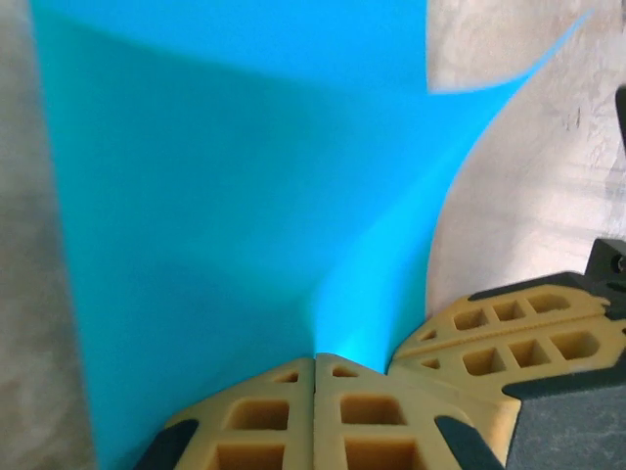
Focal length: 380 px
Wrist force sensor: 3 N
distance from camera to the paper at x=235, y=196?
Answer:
Roughly 2.6 inches from the viewpoint.
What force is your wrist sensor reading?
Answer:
3 N
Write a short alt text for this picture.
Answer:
Tan gripper fingers at the edge of a curved, bright blue sheet over a greyish surface.
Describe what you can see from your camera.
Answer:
A thin, bright blue sheet fills much of the view, curving and folding upward near the gripper. Tan, ribbed gripper fingers with black parts reach in from the bottom and right. Behind the sheet is a mottled greyish surface with a soft shine on the right.
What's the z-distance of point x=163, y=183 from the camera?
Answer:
That's 2.2 inches.
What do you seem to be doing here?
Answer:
Gripping or folding a thin, flexible sheet.
